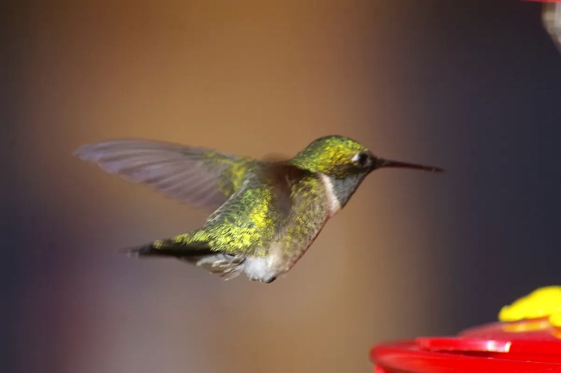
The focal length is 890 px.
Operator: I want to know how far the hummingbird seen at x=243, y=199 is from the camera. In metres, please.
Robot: 0.200 metres
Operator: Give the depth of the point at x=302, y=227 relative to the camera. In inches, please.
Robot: 7.7 inches
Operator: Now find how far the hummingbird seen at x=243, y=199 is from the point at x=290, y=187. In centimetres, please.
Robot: 1.3 centimetres
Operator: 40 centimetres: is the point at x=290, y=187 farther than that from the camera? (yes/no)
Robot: No
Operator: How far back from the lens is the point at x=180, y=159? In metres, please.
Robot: 0.208 metres
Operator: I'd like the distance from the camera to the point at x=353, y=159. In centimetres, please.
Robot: 18.9 centimetres
